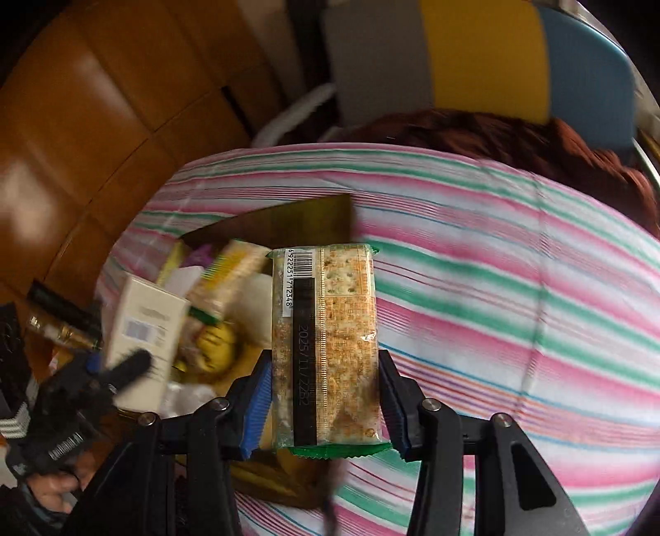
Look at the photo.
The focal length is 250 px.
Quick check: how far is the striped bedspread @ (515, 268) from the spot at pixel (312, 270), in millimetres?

213 mm

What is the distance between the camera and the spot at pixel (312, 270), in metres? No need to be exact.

0.12 m

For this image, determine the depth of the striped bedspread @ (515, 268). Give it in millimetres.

202 mm

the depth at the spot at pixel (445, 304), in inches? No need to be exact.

8 in

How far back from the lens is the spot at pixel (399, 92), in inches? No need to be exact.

25 in

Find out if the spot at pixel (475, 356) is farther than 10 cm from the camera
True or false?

true

